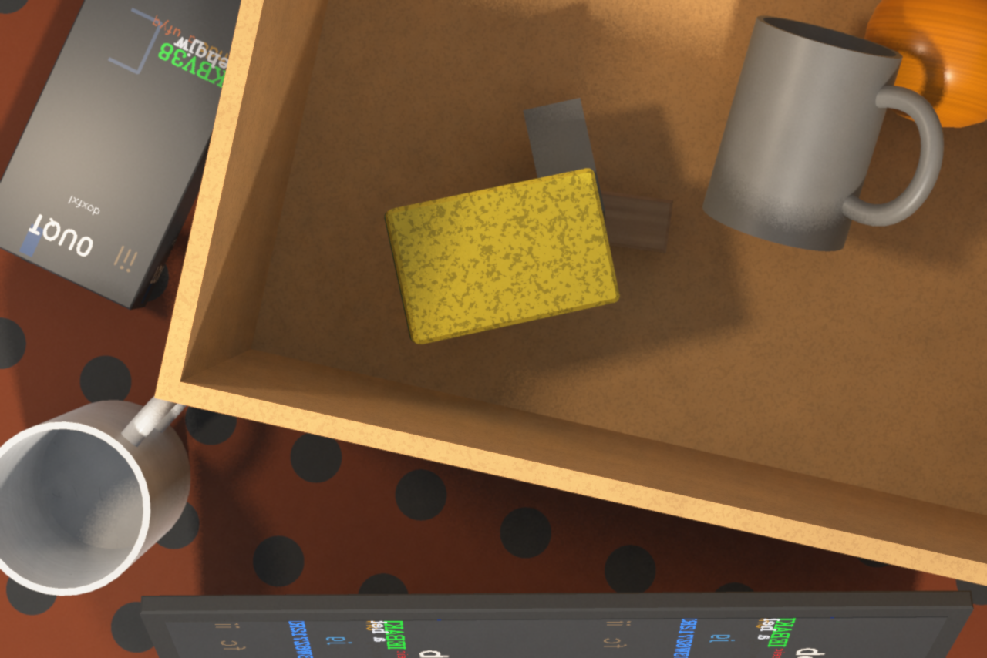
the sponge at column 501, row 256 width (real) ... 6.1 centimetres
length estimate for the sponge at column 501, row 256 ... 9.6 centimetres
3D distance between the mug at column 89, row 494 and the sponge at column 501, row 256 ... 25.3 centimetres
